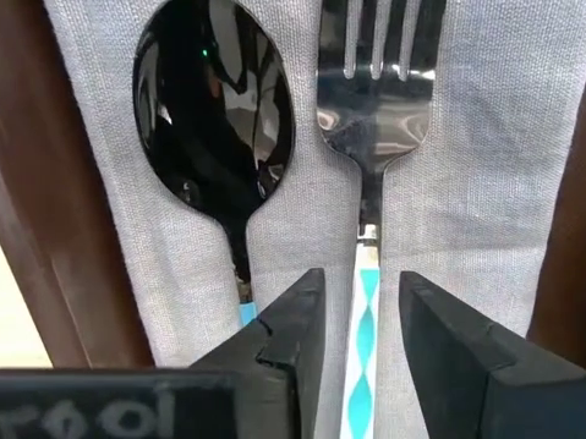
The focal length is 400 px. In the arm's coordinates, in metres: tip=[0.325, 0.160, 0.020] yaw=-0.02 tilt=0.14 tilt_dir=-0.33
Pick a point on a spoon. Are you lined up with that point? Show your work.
Spoon: pixel (211, 86)
Where the gripper would land: (368, 290)
Error right in the picture ≈ -0.036 m
Error up in the picture ≈ 0.054 m
Picture right, in the arm's axes = (cos(yaw), sin(yaw)) = (cos(-0.02), sin(-0.02)) = (1.000, -0.020)
Picture up, in the arm's axes = (-sin(yaw), cos(yaw)) = (0.020, 1.000)
Move = error right × picture right + error up × picture up = -0.036 × (1.000, -0.020) + 0.054 × (0.020, 1.000) = (-0.035, 0.055) m
Target = tip + move = (0.325, 0.160) + (-0.035, 0.055) = (0.290, 0.215) m
Length of the move = √((-0.035)² + 0.055²) = 0.065 m
Lined up (within 0.02 m)? 0.065 ≥ 0.02, so no
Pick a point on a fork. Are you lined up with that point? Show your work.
Fork: pixel (376, 70)
Where the gripper would land: (368, 290)
Error right in the picture ≈ 0.000 m
Error up in the picture ≈ 0.057 m
Picture right, in the arm's axes = (cos(yaw), sin(yaw)) = (cos(-0.02), sin(-0.02)) = (1.000, -0.020)
Picture up, in the arm's axes = (-sin(yaw), cos(yaw)) = (0.020, 1.000)
Move = error right × picture right + error up × picture up = 0.000 × (1.000, -0.020) + 0.057 × (0.020, 1.000) = (0.001, 0.057) m
Target = tip + move = (0.325, 0.160) + (0.001, 0.057) = (0.326, 0.217) m
Length of the move = √(0.001² + 0.057²) = 0.057 m
Lined up (within 0.02 m)? 0.057 ≥ 0.02, so no
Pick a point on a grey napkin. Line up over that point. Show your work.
Grey napkin: pixel (471, 188)
Where the gripper would land: (368, 290)
Error right in the picture ≈ 0.028 m
Error up in the picture ≈ 0.027 m
Picture right, in the arm's axes = (cos(yaw), sin(yaw)) = (cos(-0.02), sin(-0.02)) = (1.000, -0.020)
Picture up, in the arm's axes = (-sin(yaw), cos(yaw)) = (0.020, 1.000)
Move = error right × picture right + error up × picture up = 0.028 × (1.000, -0.020) + 0.027 × (0.020, 1.000) = (0.029, 0.026) m
Target = tip + move = (0.325, 0.160) + (0.029, 0.026) = (0.354, 0.186) m
Length of the move = √(0.029² + 0.026²) = 0.039 m
Lined up before the move (within 0.02 m)? 0.039 ≥ 0.02, so no
